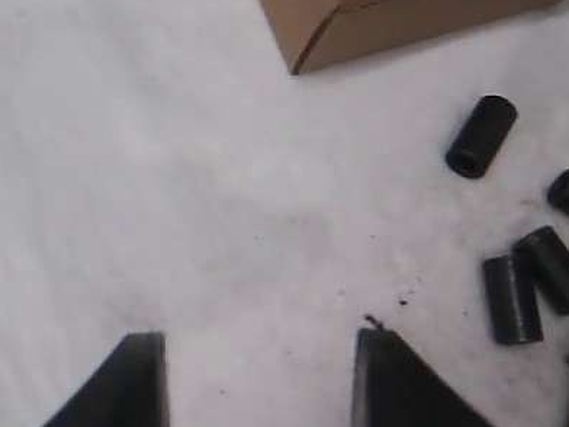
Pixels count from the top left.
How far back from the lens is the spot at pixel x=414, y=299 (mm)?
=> 289 mm
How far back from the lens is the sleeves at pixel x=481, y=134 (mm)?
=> 303 mm
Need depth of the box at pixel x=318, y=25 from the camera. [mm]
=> 267 mm
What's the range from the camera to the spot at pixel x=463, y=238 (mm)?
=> 304 mm
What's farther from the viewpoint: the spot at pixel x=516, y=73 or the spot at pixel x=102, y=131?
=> the spot at pixel x=516, y=73
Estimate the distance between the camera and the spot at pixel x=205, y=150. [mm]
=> 281 mm
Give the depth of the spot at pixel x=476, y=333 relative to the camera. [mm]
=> 293 mm
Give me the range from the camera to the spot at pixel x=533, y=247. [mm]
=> 294 mm
